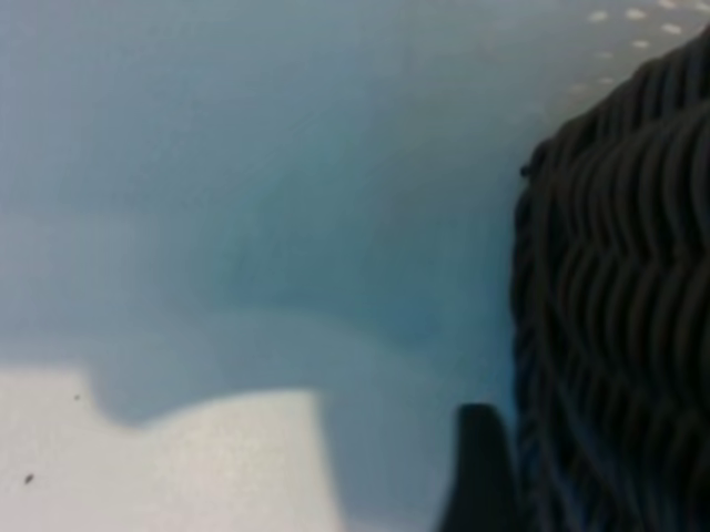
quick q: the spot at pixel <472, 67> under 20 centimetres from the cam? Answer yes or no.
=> yes
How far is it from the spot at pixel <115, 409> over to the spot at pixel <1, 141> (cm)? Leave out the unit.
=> 7.0
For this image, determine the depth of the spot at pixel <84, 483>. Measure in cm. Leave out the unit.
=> 14.9
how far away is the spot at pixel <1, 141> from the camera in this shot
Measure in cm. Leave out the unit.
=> 12.2
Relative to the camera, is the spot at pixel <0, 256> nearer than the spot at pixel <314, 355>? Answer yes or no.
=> yes
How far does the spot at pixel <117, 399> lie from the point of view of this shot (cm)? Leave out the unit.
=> 14.6
